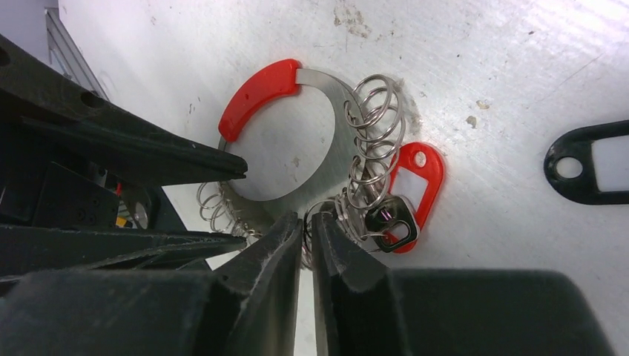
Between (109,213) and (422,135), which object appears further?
(109,213)

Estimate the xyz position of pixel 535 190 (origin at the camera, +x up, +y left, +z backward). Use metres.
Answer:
(-0.004, -0.071, -0.101)

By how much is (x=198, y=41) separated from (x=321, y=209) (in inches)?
5.71

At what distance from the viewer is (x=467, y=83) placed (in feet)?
0.35

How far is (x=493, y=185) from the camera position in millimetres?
109

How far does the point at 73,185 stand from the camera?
15.8 cm

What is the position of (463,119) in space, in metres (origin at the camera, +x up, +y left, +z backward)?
(0.020, -0.053, -0.112)

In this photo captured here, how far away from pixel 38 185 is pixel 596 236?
0.686 ft

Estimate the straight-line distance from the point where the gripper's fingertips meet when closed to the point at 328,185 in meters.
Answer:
0.02

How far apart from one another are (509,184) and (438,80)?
1.69 inches

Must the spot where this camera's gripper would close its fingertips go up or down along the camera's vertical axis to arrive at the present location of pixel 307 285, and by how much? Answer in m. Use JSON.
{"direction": "down", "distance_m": 0.045}

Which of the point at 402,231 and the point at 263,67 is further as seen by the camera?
the point at 263,67

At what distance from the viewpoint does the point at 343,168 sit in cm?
15.3

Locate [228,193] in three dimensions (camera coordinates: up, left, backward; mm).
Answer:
(-12, 59, -227)

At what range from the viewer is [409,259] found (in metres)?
0.14

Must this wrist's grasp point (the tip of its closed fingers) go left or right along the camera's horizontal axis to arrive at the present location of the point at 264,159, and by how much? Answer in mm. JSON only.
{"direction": "left", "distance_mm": 26}

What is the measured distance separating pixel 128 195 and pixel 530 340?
1.355 ft

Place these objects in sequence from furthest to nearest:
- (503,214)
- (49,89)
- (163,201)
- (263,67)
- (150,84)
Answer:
(163,201), (150,84), (263,67), (49,89), (503,214)

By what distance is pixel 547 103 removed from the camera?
94 millimetres

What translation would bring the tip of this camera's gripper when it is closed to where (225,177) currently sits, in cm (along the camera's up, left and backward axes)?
(1.8, 4.6, -3.5)

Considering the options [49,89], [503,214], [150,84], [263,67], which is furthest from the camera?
[150,84]

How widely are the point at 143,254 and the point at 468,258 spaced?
0.13 m

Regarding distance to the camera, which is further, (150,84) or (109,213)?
(150,84)

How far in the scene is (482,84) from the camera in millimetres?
105

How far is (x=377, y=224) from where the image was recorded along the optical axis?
141mm

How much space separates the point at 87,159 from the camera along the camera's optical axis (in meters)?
0.16
